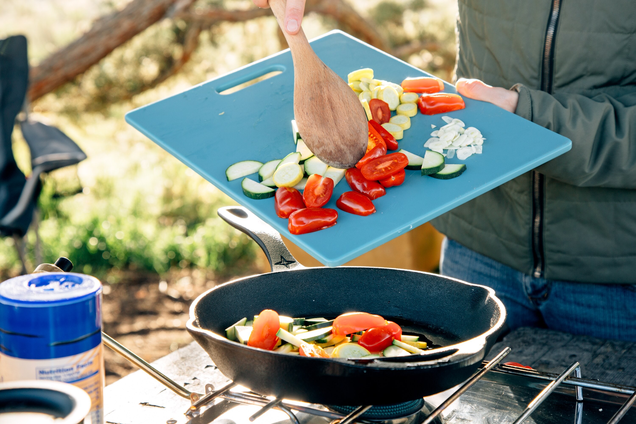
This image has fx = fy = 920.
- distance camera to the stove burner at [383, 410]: 0.711 meters
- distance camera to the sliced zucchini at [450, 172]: 0.854 meters
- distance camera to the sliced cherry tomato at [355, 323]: 0.759 meters
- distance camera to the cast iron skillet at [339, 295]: 0.852 meters
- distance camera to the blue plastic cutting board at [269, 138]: 0.926 meters
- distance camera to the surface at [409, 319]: 0.835 meters
